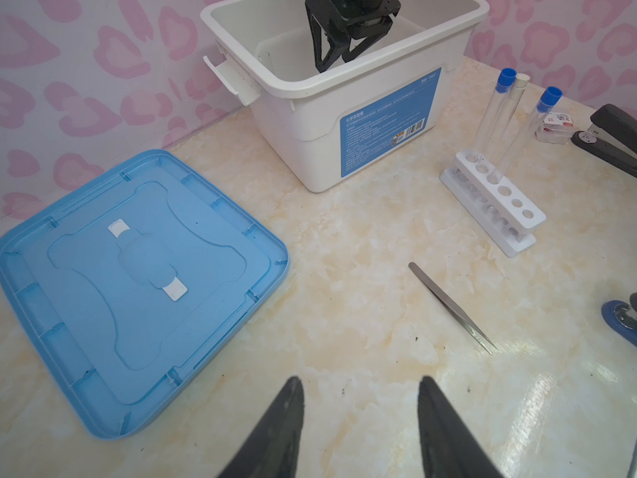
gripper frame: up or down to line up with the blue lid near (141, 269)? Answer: down
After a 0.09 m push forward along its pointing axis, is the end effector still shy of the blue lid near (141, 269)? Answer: yes
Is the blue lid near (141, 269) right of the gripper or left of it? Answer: left
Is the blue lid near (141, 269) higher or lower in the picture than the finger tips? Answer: higher
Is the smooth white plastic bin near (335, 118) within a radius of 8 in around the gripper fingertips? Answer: no
